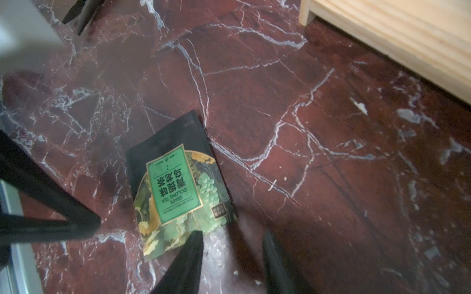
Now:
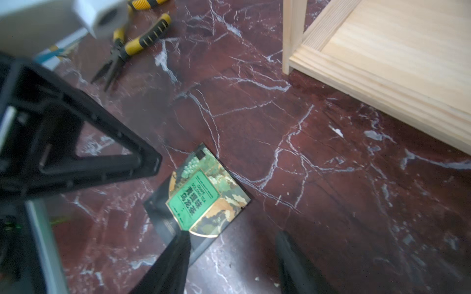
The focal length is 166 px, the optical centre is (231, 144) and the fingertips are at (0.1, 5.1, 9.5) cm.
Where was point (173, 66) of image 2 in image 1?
[161, 7]
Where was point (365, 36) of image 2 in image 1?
out of view
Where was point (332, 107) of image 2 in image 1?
[359, 73]
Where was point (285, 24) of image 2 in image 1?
out of view
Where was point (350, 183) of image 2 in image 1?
[368, 174]
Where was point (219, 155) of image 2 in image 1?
[206, 123]
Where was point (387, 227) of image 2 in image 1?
[407, 234]
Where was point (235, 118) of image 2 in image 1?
[231, 79]
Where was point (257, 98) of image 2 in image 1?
[261, 54]
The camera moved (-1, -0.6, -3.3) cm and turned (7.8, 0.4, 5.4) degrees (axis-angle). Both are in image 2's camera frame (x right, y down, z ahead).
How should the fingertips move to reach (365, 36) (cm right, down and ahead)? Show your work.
In image 1: out of view, so can't triangulate
Depth by eye ~ 14.8 cm
Right of the camera ~ 12.1 cm
Down from the camera ~ -9.1 cm
Offset = (right, down, depth) - fingertips = (12.1, -9.1, 14.8) - (0.1, 5.1, 9.5) = (12.0, -14.2, 5.3) cm
If I closed now, would that point be between the fingertips? no
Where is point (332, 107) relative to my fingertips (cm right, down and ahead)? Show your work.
In image 1: (359, 73)
Lens distortion: small
Corrected for the turn = (359, 73) rotated by (-7.8, -0.4, -5.4) degrees = (345, 88)
Parallax in y = 88 - 107 = -19 px
Pixels from centre = 88 - 144 = -56 px
Depth = (focal length * move down - pixels from centre * move ahead) / parallax = (166 * (-0.6) - (-56) * (-3.3)) / (-19) = (-99.6 - 184.8) / (-19) = -284.4 / (-19) = 15.0 cm
Right of the camera ~ 9.2 cm
Down from the camera ~ -3.2 cm
Offset = (right, down, depth) - fingertips = (9.2, -3.2, 15.0) - (0.1, 5.1, 9.5) = (9.1, -8.3, 5.5) cm
If I closed now, would that point be between the fingertips? no
